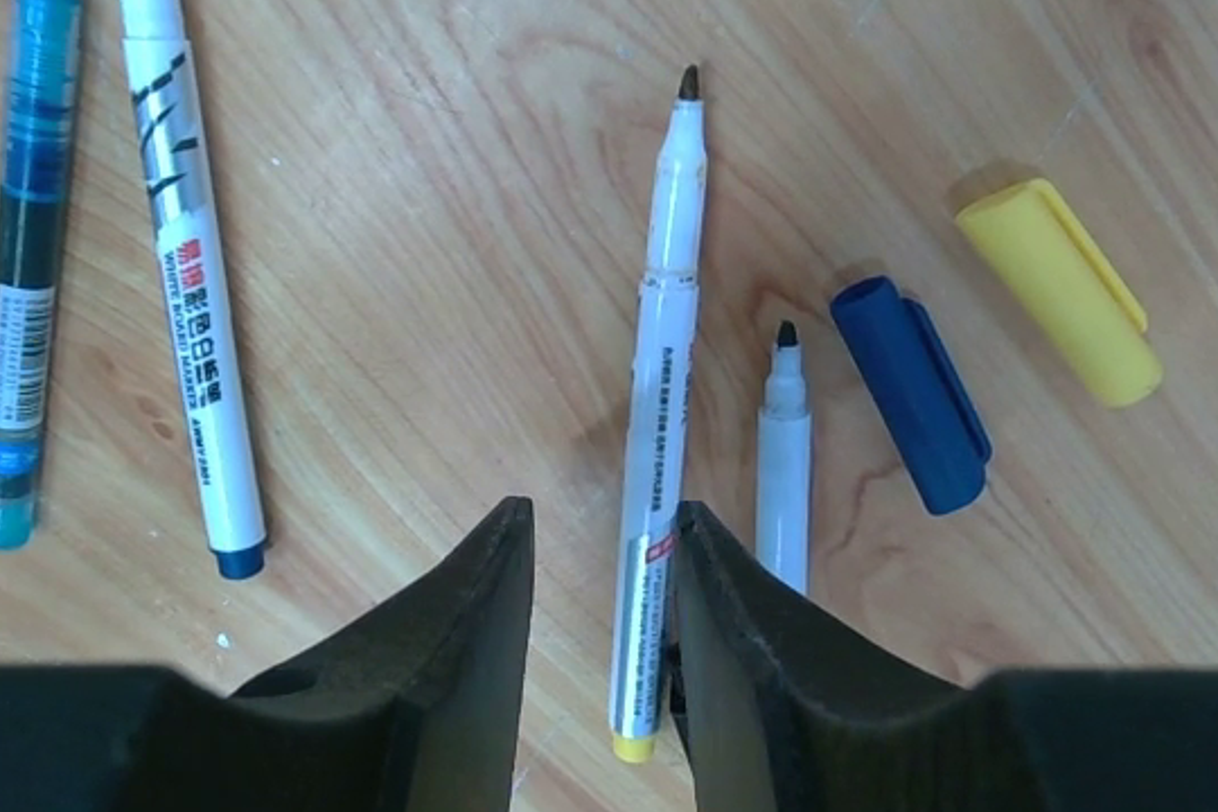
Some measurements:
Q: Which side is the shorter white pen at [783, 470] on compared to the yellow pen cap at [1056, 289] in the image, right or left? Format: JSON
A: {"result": "left"}
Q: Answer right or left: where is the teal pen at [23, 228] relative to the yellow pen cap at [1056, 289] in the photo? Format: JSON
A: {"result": "left"}
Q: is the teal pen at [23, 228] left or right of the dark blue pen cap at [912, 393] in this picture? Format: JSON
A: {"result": "left"}
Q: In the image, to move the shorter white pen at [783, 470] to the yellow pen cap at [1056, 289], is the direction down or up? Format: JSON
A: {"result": "up"}
